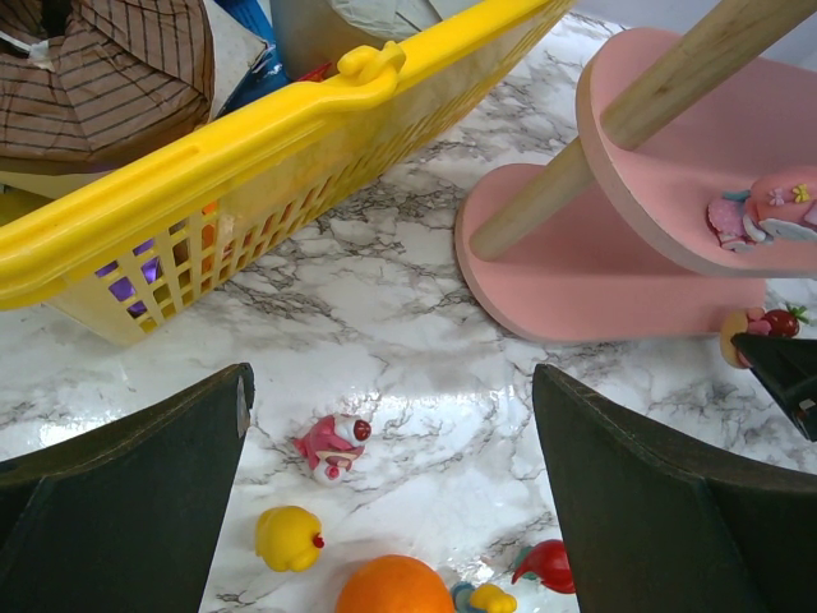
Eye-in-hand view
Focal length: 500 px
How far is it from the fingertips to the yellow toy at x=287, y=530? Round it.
20 cm.
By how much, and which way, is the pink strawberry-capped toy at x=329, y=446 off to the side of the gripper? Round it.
Left 5 cm.
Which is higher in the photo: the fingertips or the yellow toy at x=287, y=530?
The fingertips.
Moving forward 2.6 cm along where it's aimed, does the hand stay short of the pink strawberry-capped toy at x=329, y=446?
Yep.
